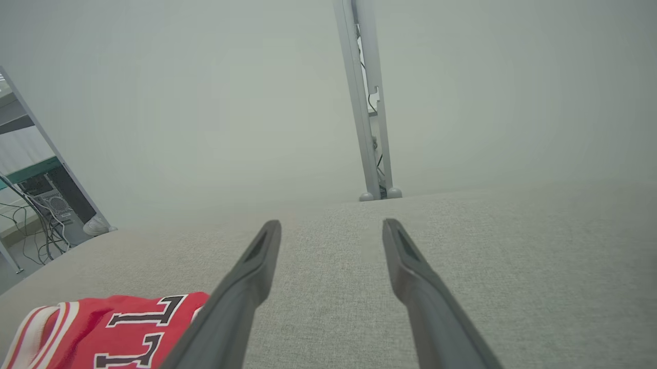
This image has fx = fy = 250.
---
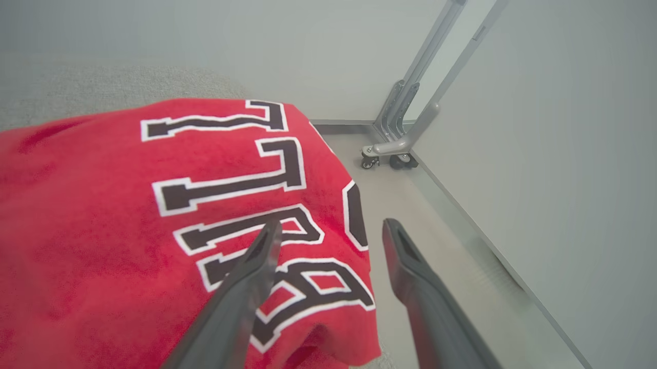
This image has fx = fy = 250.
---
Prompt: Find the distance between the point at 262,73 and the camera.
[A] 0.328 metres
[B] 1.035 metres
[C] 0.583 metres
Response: C

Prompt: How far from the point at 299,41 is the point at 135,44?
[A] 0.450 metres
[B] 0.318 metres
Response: B

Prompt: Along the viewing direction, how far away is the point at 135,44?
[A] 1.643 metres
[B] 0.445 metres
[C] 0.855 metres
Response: B

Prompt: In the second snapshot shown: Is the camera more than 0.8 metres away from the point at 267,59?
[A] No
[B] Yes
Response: A

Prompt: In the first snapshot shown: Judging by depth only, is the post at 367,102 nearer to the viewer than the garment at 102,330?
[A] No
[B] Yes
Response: A

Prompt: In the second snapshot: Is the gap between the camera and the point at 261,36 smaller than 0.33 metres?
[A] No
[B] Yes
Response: A

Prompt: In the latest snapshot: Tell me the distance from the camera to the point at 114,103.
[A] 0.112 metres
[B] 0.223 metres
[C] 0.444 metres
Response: B

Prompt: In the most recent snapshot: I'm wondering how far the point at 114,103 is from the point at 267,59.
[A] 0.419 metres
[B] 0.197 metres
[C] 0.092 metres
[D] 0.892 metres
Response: A

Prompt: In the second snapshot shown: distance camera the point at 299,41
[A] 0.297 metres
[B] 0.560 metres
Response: B

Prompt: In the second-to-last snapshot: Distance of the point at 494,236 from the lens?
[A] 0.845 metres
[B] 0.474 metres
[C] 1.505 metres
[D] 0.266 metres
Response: D

